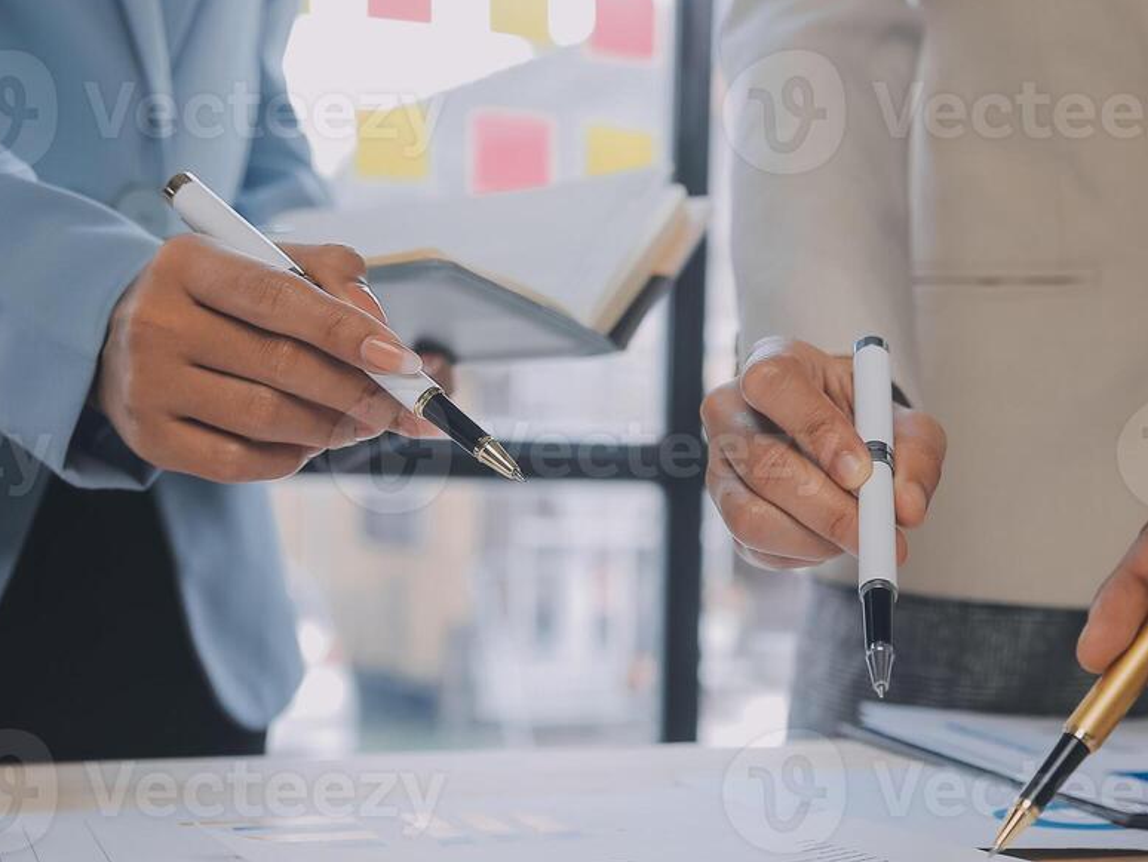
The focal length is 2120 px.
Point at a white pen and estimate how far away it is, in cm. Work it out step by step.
Location: (874, 506)
Opposite edges: (874, 337), (883, 699)
Span in pixels = sqrt((883 - 874)^2 + (699 - 337)^2) = 362 px
True span: about 11.7 cm
Depth = focal length * true span / span in pixels = 2120 * 11.7 / 362 = 68.5 cm
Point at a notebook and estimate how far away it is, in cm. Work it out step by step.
Location: (521, 263)
Opposite edges: (278, 236), (696, 249)
Span in pixels = sqrt((696 - 278)^2 + (249 - 236)^2) = 418 px
True span: about 17.0 cm
Depth = focal length * true span / span in pixels = 2120 * 17.0 / 418 = 86.2 cm
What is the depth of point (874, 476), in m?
0.69
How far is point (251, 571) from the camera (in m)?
0.91
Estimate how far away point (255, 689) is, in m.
0.92
